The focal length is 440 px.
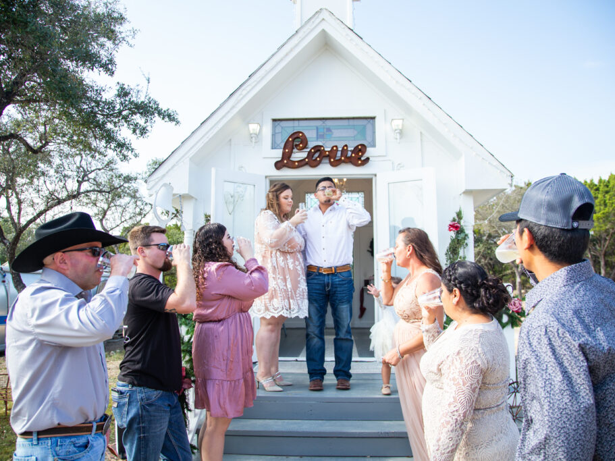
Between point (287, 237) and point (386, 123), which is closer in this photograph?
point (287, 237)

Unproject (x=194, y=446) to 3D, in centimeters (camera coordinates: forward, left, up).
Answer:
(415, 107, -204)

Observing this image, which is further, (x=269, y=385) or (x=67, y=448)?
(x=269, y=385)

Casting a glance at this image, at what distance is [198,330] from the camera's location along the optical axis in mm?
3337

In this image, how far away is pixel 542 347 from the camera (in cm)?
131

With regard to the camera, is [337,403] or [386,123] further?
[386,123]

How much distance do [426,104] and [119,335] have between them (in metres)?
16.1

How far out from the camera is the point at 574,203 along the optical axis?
1.42m

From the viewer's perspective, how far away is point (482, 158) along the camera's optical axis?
604 cm

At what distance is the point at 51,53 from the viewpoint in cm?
941

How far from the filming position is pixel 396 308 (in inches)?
134

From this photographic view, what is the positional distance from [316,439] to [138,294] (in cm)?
248

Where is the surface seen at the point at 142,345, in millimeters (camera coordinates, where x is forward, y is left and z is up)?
(2750, 1031, -720)

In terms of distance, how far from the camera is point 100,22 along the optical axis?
11153mm

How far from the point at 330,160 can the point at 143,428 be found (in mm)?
4604

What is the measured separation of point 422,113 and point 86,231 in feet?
16.8

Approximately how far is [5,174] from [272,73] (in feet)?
40.3

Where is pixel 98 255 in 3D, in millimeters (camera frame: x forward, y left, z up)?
(2302, 1089, -130)

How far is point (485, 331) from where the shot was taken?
2070mm

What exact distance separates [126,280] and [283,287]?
2622 millimetres

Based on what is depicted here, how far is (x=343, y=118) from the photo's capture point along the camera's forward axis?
22.2ft

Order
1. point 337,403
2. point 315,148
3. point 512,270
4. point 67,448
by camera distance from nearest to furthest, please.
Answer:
point 67,448 < point 337,403 < point 315,148 < point 512,270

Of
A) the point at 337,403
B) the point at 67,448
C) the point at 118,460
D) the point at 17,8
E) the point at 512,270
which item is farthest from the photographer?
the point at 512,270
